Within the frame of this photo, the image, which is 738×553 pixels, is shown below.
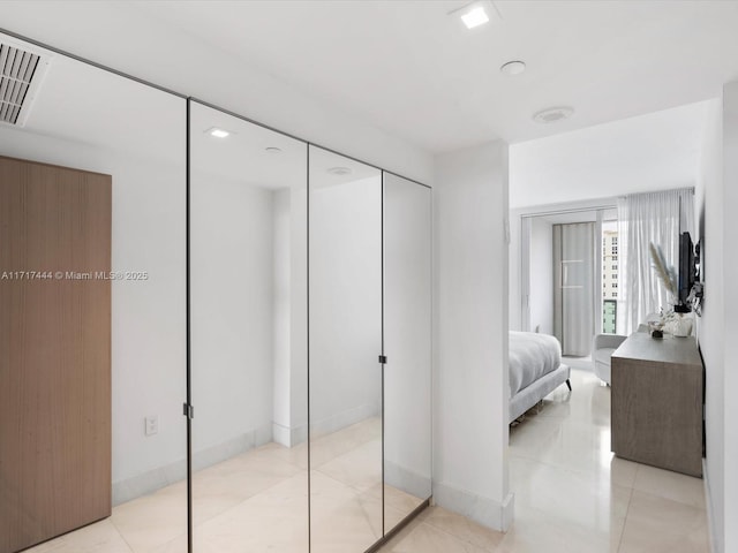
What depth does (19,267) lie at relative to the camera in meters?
1.03

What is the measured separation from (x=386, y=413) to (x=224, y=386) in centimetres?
108

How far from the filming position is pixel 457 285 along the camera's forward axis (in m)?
2.54

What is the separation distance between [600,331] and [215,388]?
617 cm

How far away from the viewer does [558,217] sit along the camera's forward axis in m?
6.63

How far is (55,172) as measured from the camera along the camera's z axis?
1.08m

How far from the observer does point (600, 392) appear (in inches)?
203

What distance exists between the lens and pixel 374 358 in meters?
2.20

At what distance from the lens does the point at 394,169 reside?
7.64 feet

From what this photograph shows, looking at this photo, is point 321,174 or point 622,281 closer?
point 321,174

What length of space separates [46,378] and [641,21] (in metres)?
2.04

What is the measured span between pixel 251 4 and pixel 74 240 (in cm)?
88

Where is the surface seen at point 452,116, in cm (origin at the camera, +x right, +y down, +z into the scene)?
(43, -82, 208)

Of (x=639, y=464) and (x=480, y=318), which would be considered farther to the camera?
(x=639, y=464)

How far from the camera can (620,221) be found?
5.71 metres

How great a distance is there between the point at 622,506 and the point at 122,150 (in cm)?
333

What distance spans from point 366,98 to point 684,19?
1.17m

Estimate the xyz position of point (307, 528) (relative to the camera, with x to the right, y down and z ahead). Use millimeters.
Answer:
(-269, 1098, 1774)

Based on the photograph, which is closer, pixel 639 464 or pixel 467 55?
pixel 467 55

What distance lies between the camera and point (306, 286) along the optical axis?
177cm

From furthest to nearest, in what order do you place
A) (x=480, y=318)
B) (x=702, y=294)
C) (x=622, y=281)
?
(x=622, y=281), (x=702, y=294), (x=480, y=318)

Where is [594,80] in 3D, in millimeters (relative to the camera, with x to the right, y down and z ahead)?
(913, -796, 1648)

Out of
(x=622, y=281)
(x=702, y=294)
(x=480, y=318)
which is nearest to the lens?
(x=480, y=318)
